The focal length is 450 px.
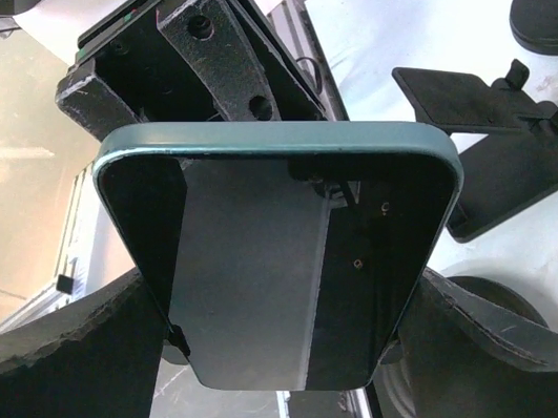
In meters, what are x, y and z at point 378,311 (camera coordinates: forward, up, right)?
(0.119, -0.027, 0.026)

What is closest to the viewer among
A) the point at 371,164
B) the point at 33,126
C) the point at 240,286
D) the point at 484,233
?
the point at 371,164

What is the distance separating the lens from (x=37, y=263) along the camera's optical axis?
5.064 feet

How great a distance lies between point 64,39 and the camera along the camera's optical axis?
16.4 cm

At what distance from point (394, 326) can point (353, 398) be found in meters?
0.239

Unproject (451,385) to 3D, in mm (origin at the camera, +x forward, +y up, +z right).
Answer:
(96, -38, 37)

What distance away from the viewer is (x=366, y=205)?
0.088m

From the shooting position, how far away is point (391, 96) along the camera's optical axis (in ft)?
1.521

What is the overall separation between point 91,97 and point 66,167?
1.446 meters

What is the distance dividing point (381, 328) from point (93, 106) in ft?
0.393

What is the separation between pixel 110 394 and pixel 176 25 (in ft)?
0.346

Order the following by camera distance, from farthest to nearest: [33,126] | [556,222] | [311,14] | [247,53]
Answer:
[33,126] → [311,14] → [556,222] → [247,53]

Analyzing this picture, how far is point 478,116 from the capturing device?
10.45 inches

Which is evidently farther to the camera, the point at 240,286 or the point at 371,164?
the point at 240,286

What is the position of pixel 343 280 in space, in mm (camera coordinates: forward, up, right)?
(109, -17, 15)

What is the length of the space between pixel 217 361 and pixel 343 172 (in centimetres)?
9.1

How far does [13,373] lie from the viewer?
6.3 cm

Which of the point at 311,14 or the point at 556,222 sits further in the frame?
the point at 311,14

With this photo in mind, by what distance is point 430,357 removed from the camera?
0.363 feet

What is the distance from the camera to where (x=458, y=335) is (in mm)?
92

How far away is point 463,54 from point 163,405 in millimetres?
458

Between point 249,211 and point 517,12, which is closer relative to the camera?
point 249,211

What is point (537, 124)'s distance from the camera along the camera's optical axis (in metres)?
0.282
